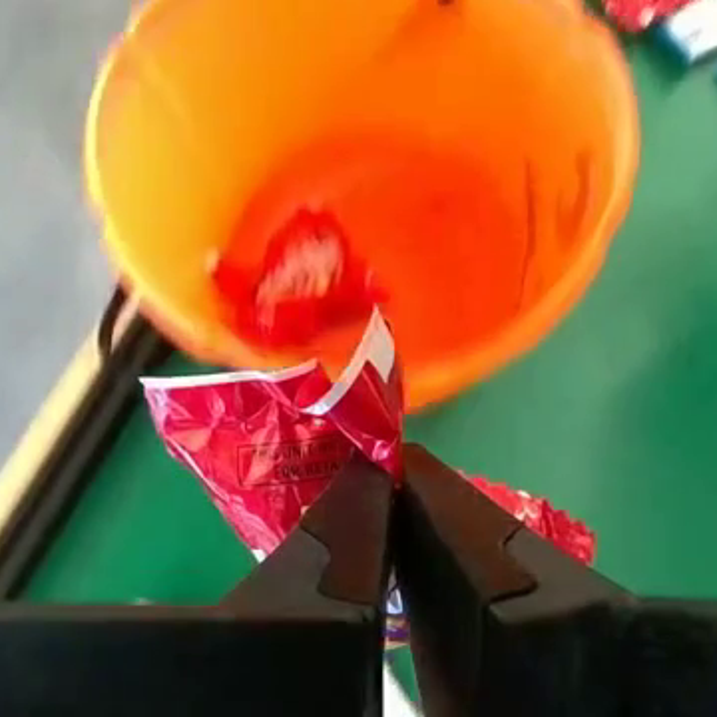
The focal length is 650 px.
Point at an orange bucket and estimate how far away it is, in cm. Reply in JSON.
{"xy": [431, 116], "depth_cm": 29.7}
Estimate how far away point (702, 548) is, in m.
0.284
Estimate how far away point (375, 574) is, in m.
0.063
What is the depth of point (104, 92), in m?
0.214
